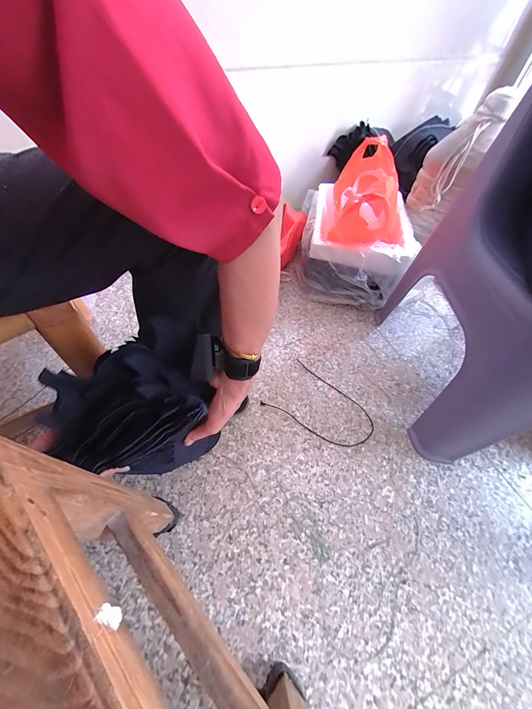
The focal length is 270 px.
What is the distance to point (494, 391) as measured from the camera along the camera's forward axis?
0.439 meters

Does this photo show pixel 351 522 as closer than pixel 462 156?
Yes

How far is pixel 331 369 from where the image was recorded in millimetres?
669

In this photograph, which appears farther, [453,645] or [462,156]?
[462,156]

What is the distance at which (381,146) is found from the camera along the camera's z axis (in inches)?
24.44

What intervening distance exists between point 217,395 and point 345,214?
1.566ft

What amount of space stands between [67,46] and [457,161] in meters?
0.848

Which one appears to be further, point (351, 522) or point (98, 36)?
point (351, 522)

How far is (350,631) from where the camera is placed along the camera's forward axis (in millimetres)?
403

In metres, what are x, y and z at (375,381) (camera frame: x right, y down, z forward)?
(0.261, 0.065, 0.651)

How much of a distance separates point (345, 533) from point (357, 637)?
0.418ft

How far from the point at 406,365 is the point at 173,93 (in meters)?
0.686

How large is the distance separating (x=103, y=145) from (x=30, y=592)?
20.8 cm

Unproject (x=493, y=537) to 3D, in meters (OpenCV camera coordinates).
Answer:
(0.395, 0.318, 0.476)

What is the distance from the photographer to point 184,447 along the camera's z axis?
43.2 centimetres

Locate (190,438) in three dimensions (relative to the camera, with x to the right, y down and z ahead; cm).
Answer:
(-11.4, 12.7, 41.6)

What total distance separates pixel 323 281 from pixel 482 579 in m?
0.666

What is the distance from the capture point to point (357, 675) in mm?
378

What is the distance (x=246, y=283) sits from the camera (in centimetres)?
27.0

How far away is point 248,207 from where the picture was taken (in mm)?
223

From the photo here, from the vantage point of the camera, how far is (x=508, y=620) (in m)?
0.414

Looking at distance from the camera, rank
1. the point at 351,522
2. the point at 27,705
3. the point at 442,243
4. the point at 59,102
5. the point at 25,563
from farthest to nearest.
the point at 442,243
the point at 351,522
the point at 59,102
the point at 25,563
the point at 27,705

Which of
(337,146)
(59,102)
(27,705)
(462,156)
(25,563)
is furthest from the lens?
(337,146)
